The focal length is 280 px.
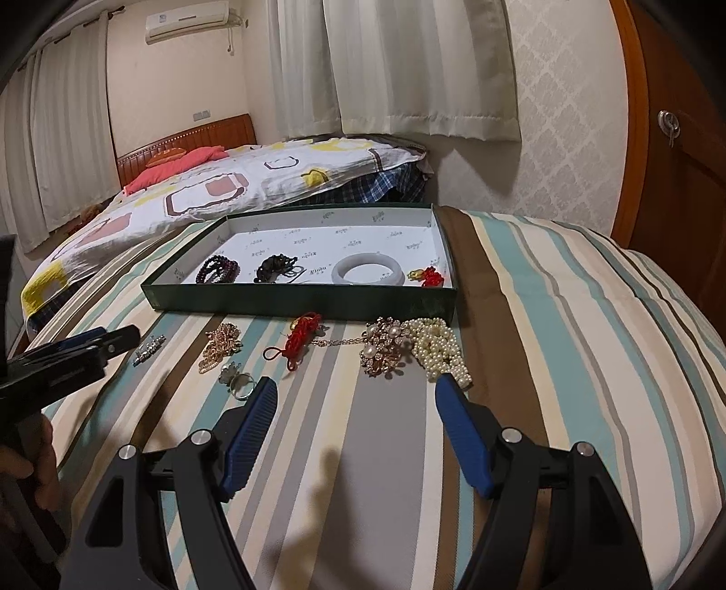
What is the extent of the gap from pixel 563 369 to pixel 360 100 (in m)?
1.22

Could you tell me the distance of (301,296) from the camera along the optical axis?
221 mm

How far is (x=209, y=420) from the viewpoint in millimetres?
160

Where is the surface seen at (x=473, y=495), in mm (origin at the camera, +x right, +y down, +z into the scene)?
(62, 96, 112)

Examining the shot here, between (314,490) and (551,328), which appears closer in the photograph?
(314,490)

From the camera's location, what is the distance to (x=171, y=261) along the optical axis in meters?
0.30

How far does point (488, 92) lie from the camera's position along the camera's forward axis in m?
0.53

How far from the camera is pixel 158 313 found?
266 millimetres

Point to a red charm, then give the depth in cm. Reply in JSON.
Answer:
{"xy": [427, 276], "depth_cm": 25.9}

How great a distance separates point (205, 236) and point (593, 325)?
0.50 meters

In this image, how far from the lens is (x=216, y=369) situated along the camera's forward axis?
197 mm

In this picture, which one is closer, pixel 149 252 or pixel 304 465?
pixel 304 465

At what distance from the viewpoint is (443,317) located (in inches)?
8.35

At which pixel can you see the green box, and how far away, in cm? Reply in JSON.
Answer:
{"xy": [300, 302], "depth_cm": 22.5}

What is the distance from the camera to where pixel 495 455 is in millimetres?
67

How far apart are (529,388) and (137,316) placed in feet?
1.32

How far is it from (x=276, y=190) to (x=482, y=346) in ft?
2.40

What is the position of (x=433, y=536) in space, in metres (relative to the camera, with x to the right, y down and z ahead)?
(0.038, 0.109, 0.098)

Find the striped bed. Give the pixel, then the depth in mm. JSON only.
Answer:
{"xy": [545, 318], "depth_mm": 207}

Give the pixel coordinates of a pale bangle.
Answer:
[368, 272]

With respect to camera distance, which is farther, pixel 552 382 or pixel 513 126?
pixel 513 126
